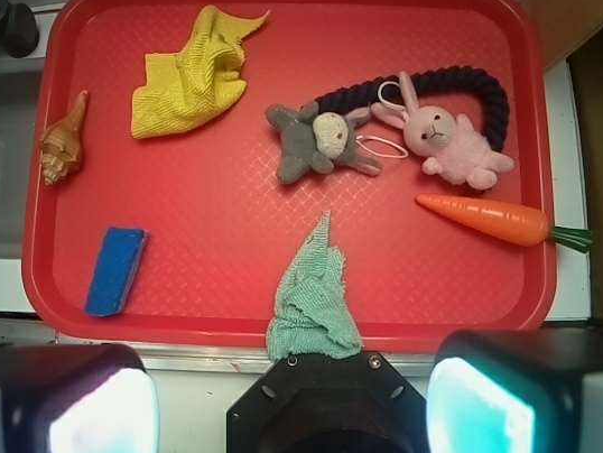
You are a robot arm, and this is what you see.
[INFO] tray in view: 1
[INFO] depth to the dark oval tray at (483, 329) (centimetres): dark oval tray not visible
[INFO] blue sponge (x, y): (116, 270)
